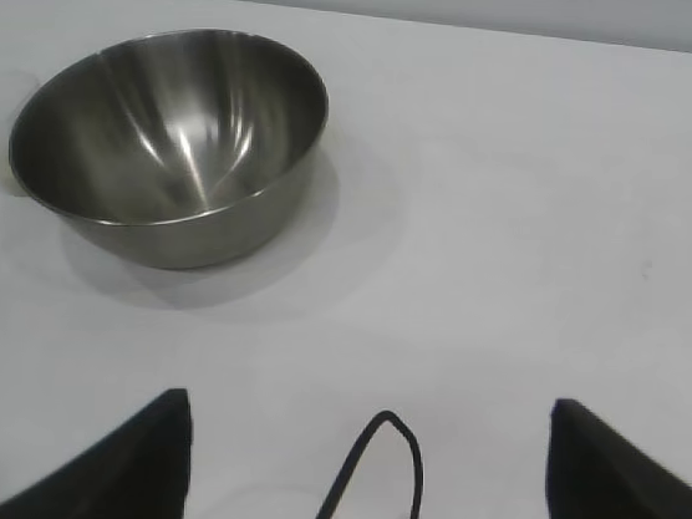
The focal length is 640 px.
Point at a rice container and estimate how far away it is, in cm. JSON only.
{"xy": [167, 137], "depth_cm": 52.3}
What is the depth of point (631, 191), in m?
0.52
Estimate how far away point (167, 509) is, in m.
0.11
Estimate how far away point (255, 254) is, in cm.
47.4
